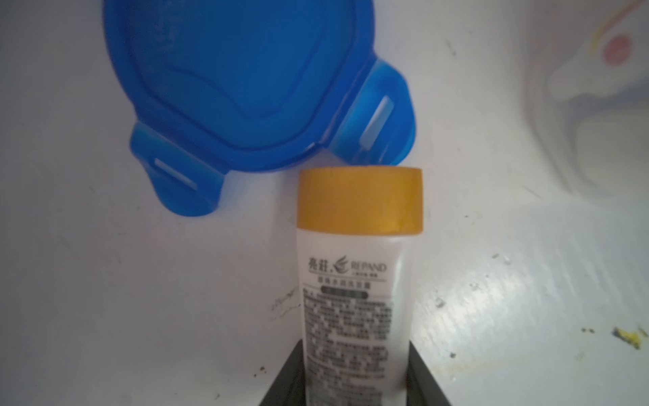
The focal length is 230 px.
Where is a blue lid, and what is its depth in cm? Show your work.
Pixel: (253, 82)
Endpoints: (136, 112), (375, 56)
Span in the image = sqrt((375 - 136)^2 + (112 - 56)^2) = 245 px
Actual span: about 8.3 cm
Distance = focal length * actual span / span in the image = 230 * 8.3 / 245 = 7.8 cm
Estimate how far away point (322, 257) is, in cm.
6.4
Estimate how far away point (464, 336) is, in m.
0.10
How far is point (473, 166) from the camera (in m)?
0.09
